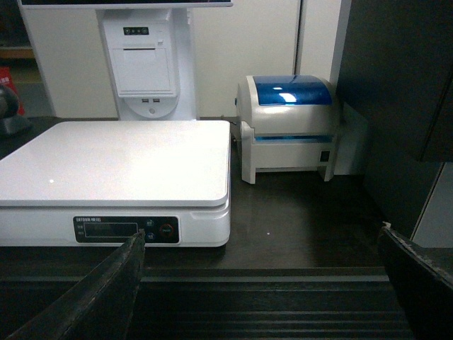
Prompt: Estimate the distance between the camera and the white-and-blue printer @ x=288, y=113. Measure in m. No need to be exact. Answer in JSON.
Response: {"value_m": 0.48}

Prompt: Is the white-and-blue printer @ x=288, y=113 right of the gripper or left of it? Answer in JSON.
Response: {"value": "right"}

